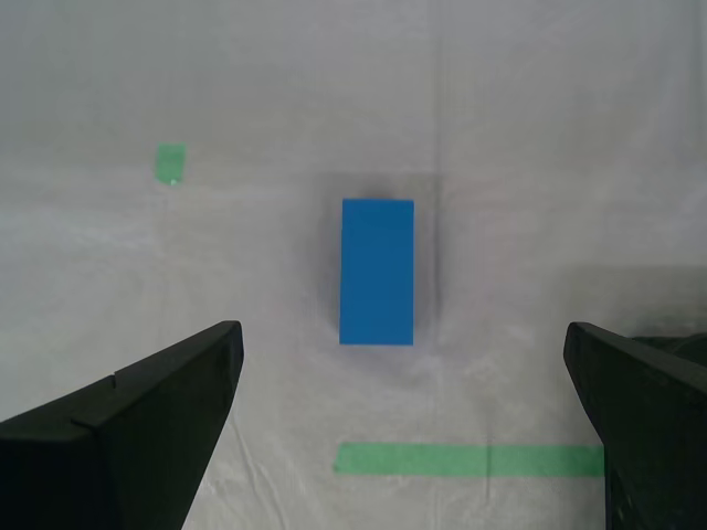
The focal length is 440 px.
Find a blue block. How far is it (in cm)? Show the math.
Location: (377, 315)
Opposite edges: (376, 343), (379, 199)
Span in pixels = sqrt((379 - 376)^2 + (343 - 199)^2) = 144 px
Real span ≈ 7.7 cm
Depth = focal length * real span / span in pixels = 440 * 7.7 / 144 = 23.5 cm
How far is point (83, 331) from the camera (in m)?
0.27
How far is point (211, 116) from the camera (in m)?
0.28
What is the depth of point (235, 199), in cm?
27.1
